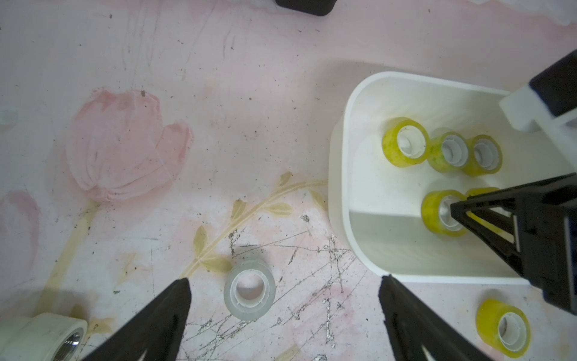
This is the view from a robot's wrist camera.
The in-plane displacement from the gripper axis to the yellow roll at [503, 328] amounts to 24.9 centimetres to the right and 16.1 centimetres down.
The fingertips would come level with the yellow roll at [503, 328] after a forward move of 6.9 centimetres.
